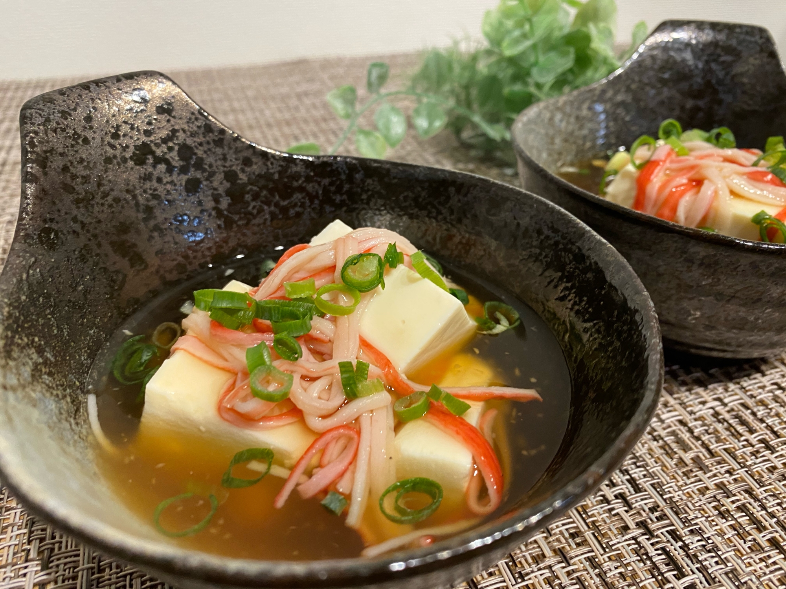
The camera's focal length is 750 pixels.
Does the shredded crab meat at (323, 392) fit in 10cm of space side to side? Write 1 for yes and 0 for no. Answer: 1
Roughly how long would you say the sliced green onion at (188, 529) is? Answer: ~1.3cm
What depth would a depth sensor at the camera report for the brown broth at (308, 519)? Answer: ~15.1cm
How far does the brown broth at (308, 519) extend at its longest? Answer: ~10.0cm
